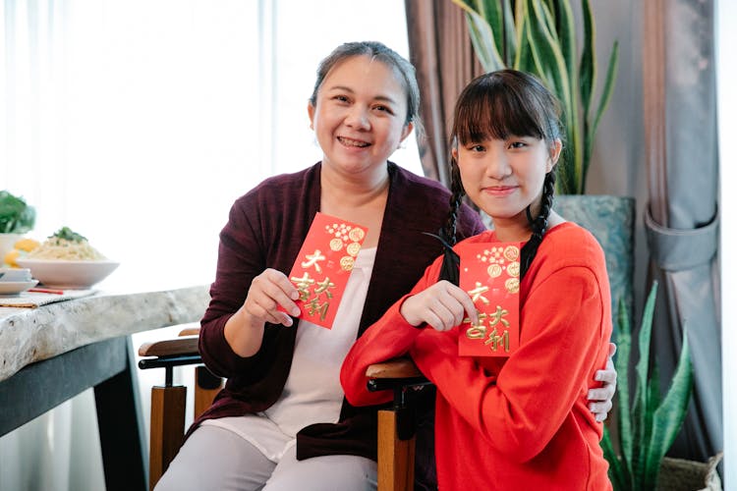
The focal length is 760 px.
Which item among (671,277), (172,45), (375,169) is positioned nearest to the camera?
(375,169)

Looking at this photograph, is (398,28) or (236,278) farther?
(398,28)

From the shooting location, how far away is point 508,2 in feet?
8.79

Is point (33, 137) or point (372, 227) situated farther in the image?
point (33, 137)

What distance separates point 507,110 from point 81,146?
227cm

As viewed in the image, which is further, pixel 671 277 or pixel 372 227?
pixel 671 277

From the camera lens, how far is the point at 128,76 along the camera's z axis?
120 inches

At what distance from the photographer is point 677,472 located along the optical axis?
246cm

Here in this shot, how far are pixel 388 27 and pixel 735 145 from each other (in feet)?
4.51

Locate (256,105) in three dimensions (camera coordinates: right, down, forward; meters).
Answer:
(-0.44, -0.55, 2.99)

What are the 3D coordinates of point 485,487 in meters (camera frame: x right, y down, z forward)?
(0.19, 0.40, 1.26)

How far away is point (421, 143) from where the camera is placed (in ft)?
9.39

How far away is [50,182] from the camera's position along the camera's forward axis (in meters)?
3.06

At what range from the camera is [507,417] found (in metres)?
1.17

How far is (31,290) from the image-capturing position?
1743 mm

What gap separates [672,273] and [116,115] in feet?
7.13

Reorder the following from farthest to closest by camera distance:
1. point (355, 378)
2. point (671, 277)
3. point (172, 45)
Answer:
point (172, 45) > point (671, 277) > point (355, 378)

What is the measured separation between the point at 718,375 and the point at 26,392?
2072 millimetres

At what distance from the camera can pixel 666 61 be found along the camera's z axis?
8.13 feet

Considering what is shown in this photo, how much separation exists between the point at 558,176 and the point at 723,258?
58cm

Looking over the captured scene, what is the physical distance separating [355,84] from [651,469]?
4.94 ft

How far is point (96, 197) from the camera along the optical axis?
306 cm

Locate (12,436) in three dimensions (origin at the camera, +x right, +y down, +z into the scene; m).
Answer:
(-1.32, 0.71, 2.84)
